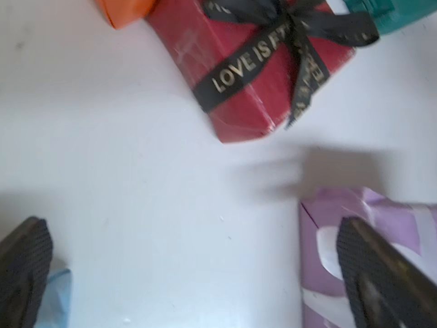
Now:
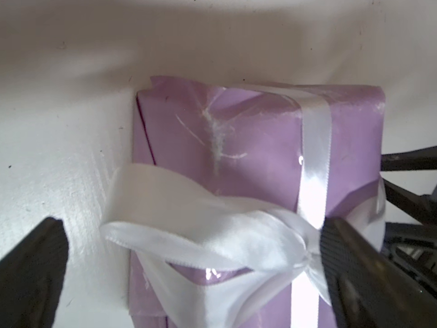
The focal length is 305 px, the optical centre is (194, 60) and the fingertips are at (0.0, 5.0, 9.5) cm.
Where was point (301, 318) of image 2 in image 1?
out of view
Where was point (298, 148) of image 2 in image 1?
[416, 232]
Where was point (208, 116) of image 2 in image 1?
[365, 204]
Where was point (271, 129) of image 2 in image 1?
[397, 217]
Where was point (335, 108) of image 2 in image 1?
[434, 212]
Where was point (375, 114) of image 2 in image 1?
out of view
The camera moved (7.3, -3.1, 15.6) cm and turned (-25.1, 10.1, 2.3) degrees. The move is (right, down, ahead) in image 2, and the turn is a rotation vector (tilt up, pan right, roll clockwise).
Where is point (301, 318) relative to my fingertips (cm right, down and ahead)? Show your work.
In image 1: out of view, so can't triangulate
Estimated depth ≈ 15.4 cm
Right of the camera ≈ 5.4 cm
Down from the camera ≈ 12.3 cm
Offset = (right, down, depth) - fingertips = (5.4, 12.3, 15.4) - (0.0, 5.0, 9.5) = (5.4, 7.3, 5.9) cm
Would the fingertips close on that exact spot? no
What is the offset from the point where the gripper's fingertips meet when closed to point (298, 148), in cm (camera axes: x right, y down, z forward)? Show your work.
In image 1: (416, 232)
Lens distortion: small, but non-square pixels can throw off triangulation
Estimated depth ≈ 13.6 cm
Right of the camera ≈ 4.7 cm
Down from the camera ≈ 3.7 cm
Offset = (right, down, depth) - fingertips = (4.7, 3.7, 13.6) - (0.0, 5.0, 9.5) = (4.7, -1.3, 4.1) cm
Would the fingertips close on that exact spot? no
